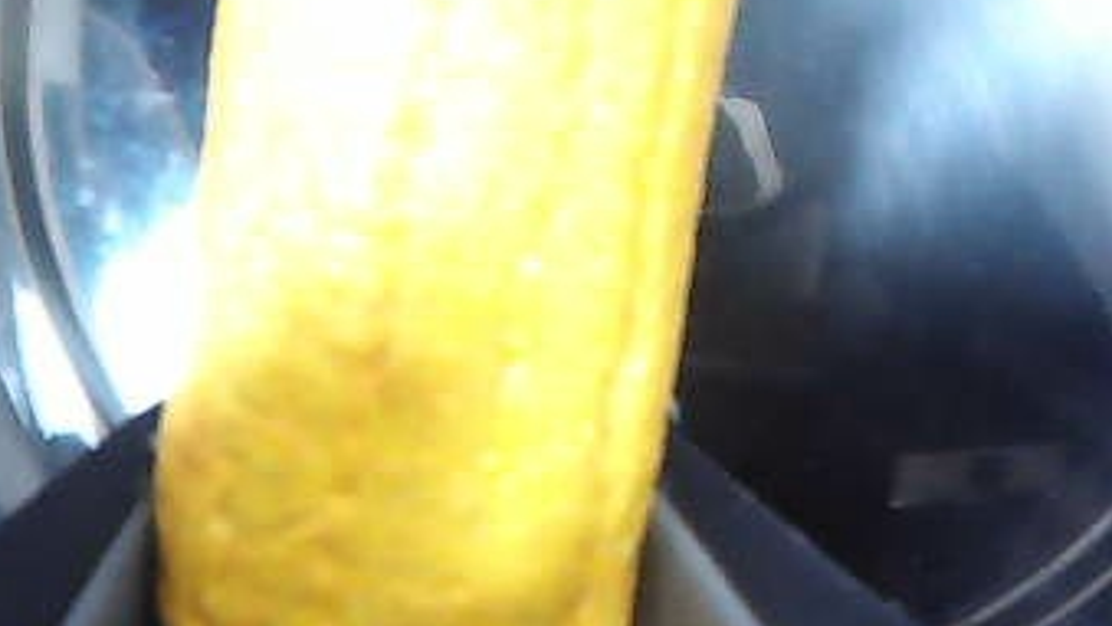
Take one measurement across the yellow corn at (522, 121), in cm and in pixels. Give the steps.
Physical span ≈ 3.5 cm
Edges: (210, 82), (708, 145)
Apparent span = √((708 - 210)² + (145 - 82)²) = 502 px
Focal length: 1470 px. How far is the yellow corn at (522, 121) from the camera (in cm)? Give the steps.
Depth = focal length × physical span / apparent span = 1470 × 3.5 / 502 = 10.2 cm
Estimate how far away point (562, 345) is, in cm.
10.0
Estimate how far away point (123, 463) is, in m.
0.113
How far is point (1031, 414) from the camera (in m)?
0.160
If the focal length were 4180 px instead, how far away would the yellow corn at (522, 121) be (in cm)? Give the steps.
Depth = focal length × physical span / apparent span = 4180 × 3.5 / 502 = 29.1 cm
